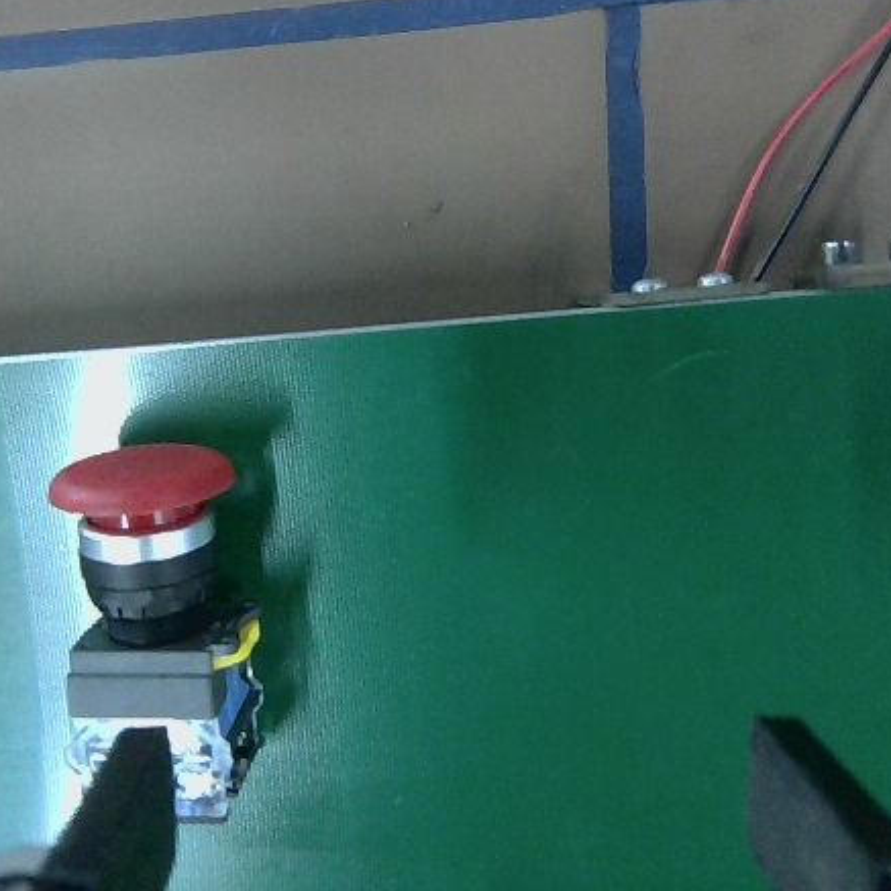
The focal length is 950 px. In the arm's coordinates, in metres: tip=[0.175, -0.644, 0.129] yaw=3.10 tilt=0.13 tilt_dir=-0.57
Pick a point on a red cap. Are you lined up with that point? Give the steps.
Red cap: pixel (139, 488)
Going straight down, the gripper lands at: (467, 634)
Error right in the image: about -0.067 m
Error up in the image: about 0.039 m
Image right, in the arm's axes = (cos(yaw), sin(yaw)) = (cos(3.10), sin(3.10)) = (-0.999, 0.042)
Image up, in the arm's axes = (-sin(yaw), cos(yaw)) = (-0.042, -0.999)
Move = error right * image right + error up * image up = -0.067 * (-0.999, 0.042) + 0.039 * (-0.042, -0.999) = (0.065, -0.042) m
Goal = tip + move = (0.175, -0.644) + (0.065, -0.042) = (0.240, -0.686) m
Distance to move = sqrt(0.065^2 + (-0.042)^2) = 0.077 m
Lined up (within 0.02 m)? 0.077 >= 0.02, so no
